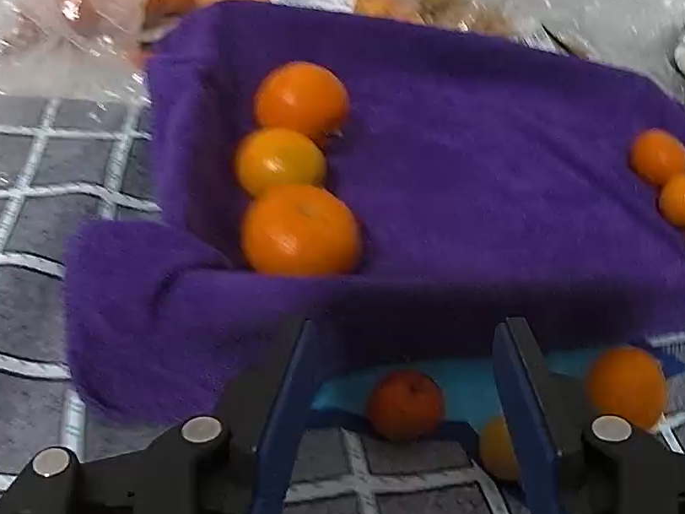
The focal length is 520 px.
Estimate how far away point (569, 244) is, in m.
0.24
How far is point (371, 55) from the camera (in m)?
0.31
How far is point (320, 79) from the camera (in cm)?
22.1
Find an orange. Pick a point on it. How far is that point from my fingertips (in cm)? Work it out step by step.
Where the fingertips would meet: pixel (406, 333), depth ≈ 13.1 cm
Orange: pixel (298, 227), depth ≈ 16.8 cm
Forward = object depth − fingertip depth = 16.8 − 13.1 = 3.7 cm
Right of the fingertips ≈ -3.5 cm
Down from the fingertips ≈ -2.5 cm
Total distance = √(forward² + right² + down²) = √(3.7² + (-3.5)² + (-2.5)²) = 5.7 cm
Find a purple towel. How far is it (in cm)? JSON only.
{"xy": [495, 197], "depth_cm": 25.7}
